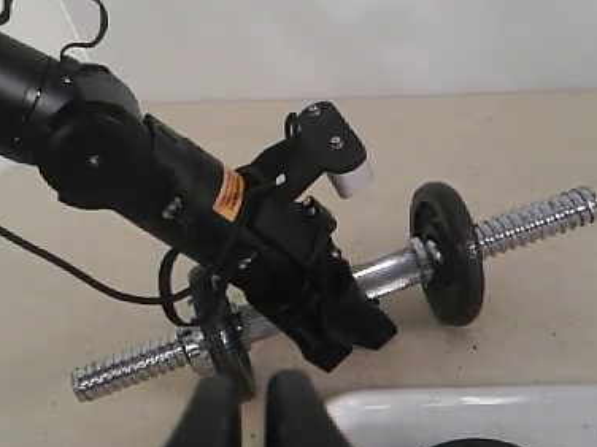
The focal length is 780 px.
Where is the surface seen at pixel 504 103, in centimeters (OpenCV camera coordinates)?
(19.8, -11.6, 77.3)

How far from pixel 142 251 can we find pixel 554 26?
432mm

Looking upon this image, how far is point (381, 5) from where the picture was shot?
81.9 cm

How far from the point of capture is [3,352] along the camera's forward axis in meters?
0.660

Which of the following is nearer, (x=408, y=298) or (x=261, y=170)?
(x=261, y=170)

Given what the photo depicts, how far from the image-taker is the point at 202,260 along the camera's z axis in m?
0.439

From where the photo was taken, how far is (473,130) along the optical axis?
74.3 centimetres

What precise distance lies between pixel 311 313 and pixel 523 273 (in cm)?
16.8

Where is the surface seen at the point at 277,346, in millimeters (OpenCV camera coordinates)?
(-15, 87, 553)

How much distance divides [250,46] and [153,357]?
56.1 centimetres

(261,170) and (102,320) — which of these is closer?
(261,170)

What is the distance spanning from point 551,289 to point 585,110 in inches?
10.05

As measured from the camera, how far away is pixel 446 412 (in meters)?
0.450

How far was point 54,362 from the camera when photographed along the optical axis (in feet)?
2.042

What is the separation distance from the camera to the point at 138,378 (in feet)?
1.642

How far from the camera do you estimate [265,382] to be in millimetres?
525

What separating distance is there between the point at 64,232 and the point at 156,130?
47.0 cm

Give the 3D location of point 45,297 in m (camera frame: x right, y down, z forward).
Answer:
(-0.237, 0.069, 0.722)

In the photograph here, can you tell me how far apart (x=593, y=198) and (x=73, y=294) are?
1.490 ft

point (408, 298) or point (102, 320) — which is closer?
point (408, 298)

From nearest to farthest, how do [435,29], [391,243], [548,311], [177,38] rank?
[548,311] → [391,243] → [435,29] → [177,38]

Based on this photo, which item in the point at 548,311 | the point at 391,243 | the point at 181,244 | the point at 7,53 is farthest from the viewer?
the point at 391,243

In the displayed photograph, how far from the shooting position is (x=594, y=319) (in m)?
0.483
